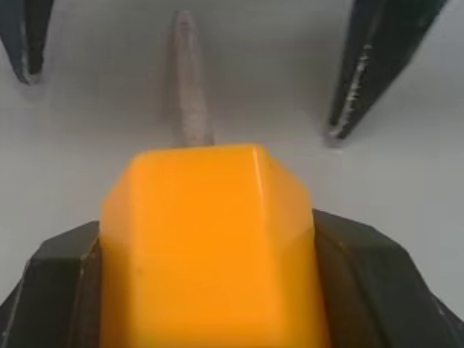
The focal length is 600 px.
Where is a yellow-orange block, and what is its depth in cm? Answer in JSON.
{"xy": [210, 283], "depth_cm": 7.3}
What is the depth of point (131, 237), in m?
0.08
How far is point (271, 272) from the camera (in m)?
0.07
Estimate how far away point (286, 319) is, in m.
0.07
